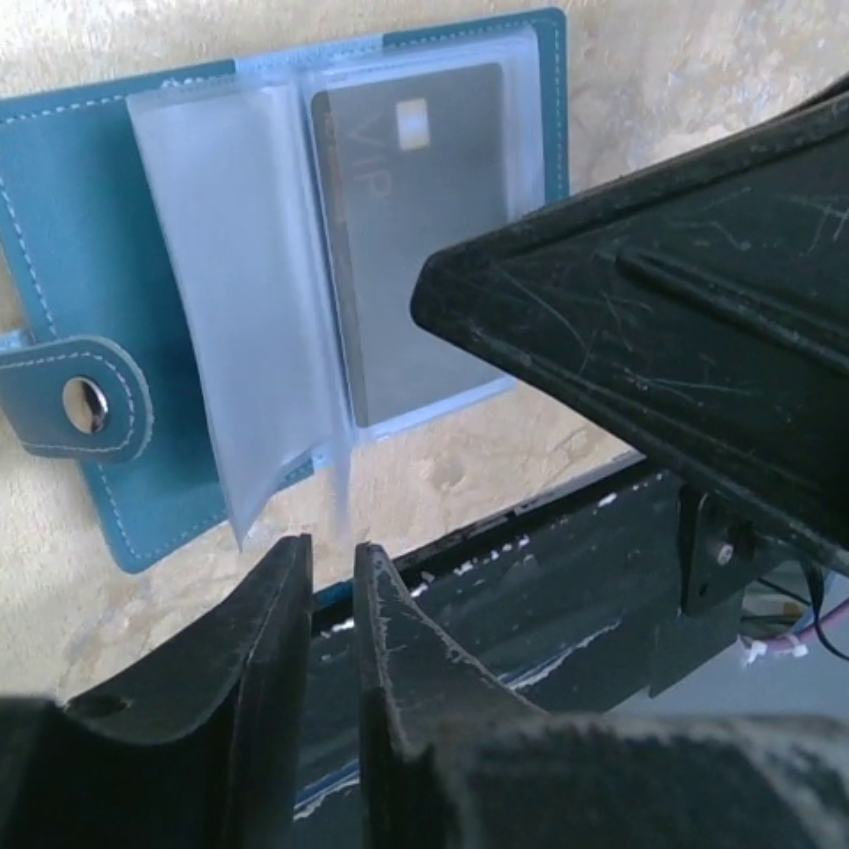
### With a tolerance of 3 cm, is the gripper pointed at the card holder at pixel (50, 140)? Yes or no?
no

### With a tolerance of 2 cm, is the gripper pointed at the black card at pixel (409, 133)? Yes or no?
no

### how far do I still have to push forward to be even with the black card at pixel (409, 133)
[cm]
9.8

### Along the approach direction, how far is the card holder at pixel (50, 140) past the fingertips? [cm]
6.3

